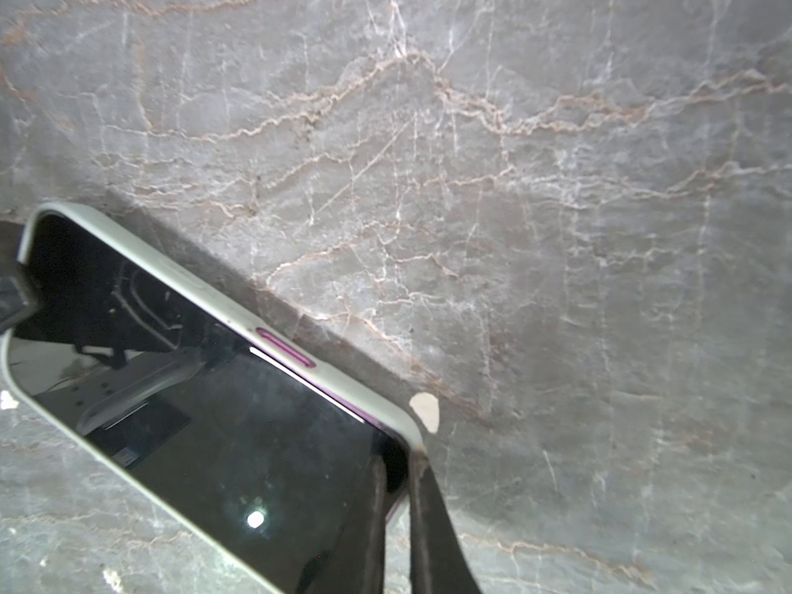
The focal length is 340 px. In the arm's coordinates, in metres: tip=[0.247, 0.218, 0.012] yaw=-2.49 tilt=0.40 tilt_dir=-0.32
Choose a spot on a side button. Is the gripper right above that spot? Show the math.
Side button: at (287, 349)
Spot straight below the gripper: (397, 465)
Error right in the picture ≈ -0.033 m
Error up in the picture ≈ 0.030 m
Picture right, in the arm's axes = (cos(yaw), sin(yaw)) = (cos(-2.49), sin(-2.49)) = (-0.795, -0.606)
Picture up, in the arm's axes = (-sin(yaw), cos(yaw)) = (0.606, -0.795)
Move = error right * picture right + error up * picture up = -0.033 * (-0.795, -0.606) + 0.030 * (0.606, -0.795) = (0.044, -0.004) m
Goal = tip + move = (0.247, 0.218) + (0.044, -0.004) = (0.291, 0.214) m
Length of the move = sqrt(0.044^2 + (-0.004)^2) = 0.044 m
Lined up (within 0.02 m)? 0.044 >= 0.02, so no
